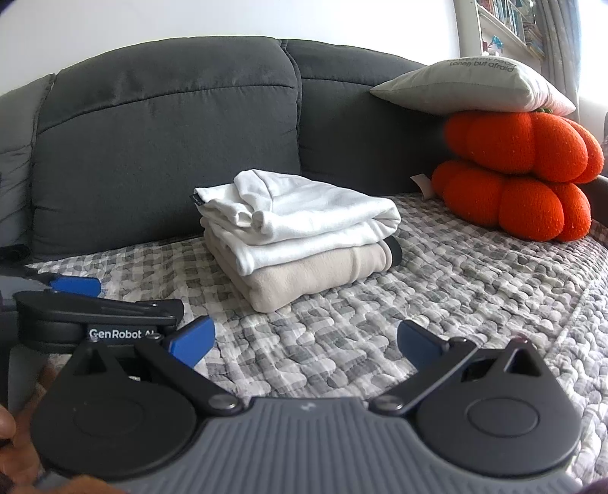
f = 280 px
Camera-to-spot at pixel (x=401, y=355) range? Round it. Spell it out.
Answer:
eight inches
Depth of the spot at pixel (x=410, y=276) from the viewer? Round it. Spell it out.
Answer:
twelve inches
Where along the depth axis is the spot at pixel (x=140, y=271), counting from the camera? Round it. Spell it out.
Answer:
fourteen inches
what depth is the spot at pixel (x=216, y=128) at
Round it. Spell it out.
Answer:
eighteen inches
